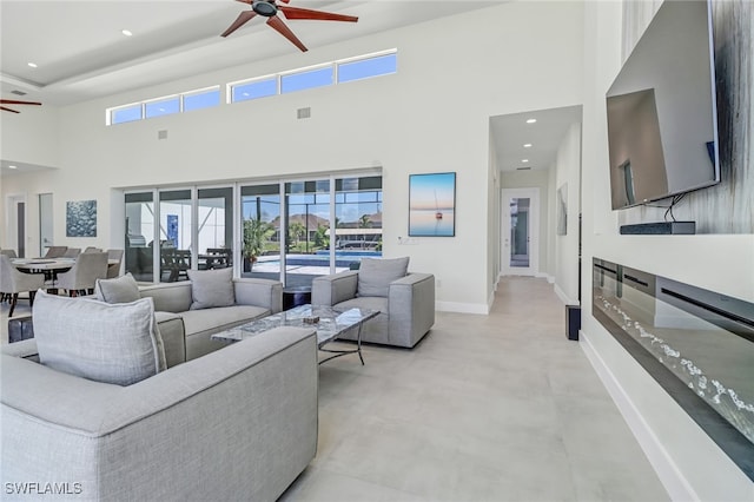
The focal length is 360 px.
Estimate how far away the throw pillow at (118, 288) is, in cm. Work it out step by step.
Edge pixels: (95, 295), (138, 286)
Physical size ≈ 31.0 cm
Apparent size = √((138 − 95)² + (295 − 286)²) = 44 px
Distance = focal length × physical size ÷ apparent size = 360 × 31.0 ÷ 44 = 253.6 cm
